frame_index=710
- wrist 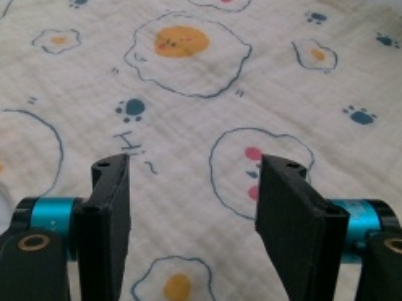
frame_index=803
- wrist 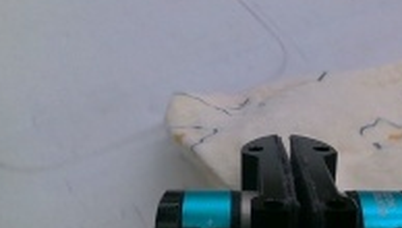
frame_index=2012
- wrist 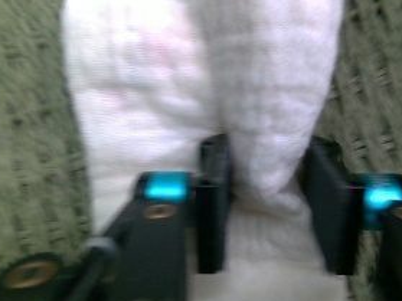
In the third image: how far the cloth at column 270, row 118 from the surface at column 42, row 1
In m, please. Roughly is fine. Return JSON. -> {"value_m": 0.09}
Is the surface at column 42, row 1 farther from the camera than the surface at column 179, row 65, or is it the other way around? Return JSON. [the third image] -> {"value": "surface at column 42, row 1"}
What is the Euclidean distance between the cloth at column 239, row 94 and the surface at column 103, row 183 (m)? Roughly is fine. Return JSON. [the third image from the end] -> {"value_m": 0.13}
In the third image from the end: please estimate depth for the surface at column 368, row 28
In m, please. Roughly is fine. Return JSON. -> {"value_m": 0.27}
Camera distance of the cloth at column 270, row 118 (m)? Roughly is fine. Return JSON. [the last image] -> {"value_m": 0.08}
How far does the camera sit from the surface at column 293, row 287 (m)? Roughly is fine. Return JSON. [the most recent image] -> {"value_m": 0.09}
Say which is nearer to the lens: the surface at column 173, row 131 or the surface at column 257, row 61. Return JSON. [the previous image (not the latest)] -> {"value": "surface at column 173, row 131"}
